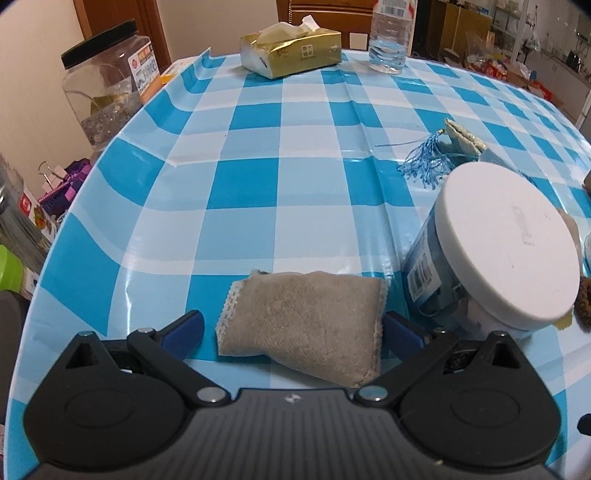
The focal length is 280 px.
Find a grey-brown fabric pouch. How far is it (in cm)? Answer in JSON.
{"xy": [317, 324], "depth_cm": 13.4}
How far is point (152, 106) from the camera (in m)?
0.246
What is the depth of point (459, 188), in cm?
11.7
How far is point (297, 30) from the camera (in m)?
0.314
